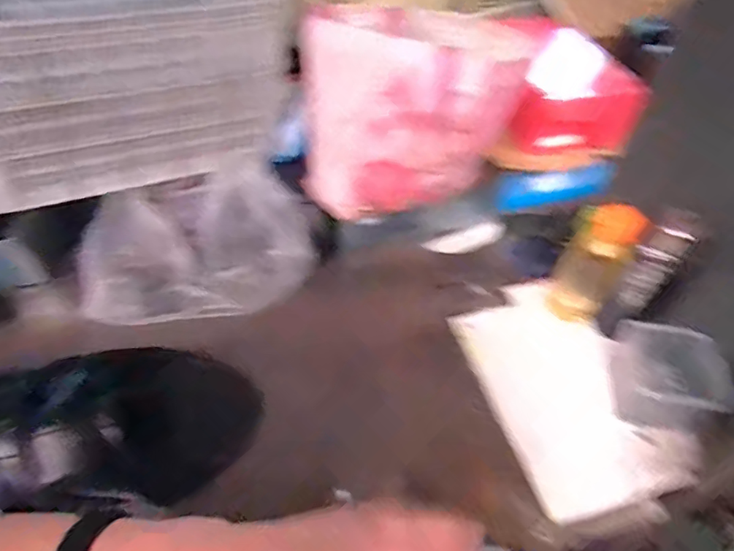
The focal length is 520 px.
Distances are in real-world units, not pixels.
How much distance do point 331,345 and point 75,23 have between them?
58.4 centimetres

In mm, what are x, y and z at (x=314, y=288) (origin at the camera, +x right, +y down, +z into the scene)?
(-89, 22, 891)

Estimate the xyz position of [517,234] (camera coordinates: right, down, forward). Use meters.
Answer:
(0.443, -0.121, 1.545)

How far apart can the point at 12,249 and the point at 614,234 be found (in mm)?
912

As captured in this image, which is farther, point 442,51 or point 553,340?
point 553,340

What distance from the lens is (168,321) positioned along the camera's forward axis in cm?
83.1

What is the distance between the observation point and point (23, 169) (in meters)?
0.821

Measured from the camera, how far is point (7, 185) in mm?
842

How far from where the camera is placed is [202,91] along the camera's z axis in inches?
34.32

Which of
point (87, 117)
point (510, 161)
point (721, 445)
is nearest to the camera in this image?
point (721, 445)

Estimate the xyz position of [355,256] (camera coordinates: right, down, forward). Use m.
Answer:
(-0.020, -0.032, 0.905)

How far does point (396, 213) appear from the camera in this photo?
88.1cm

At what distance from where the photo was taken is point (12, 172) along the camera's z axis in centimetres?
82.1

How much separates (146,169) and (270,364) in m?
0.399

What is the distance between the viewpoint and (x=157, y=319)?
829 millimetres

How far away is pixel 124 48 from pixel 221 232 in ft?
1.030

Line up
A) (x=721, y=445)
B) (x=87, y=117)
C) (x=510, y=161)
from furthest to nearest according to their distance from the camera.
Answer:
(x=510, y=161) → (x=87, y=117) → (x=721, y=445)

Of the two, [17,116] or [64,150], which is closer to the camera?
[17,116]

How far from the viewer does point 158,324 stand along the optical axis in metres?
0.825

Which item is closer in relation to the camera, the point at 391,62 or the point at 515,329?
the point at 391,62

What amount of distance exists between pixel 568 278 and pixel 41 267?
0.871 meters

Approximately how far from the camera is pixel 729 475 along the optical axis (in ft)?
2.245

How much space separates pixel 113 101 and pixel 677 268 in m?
0.858
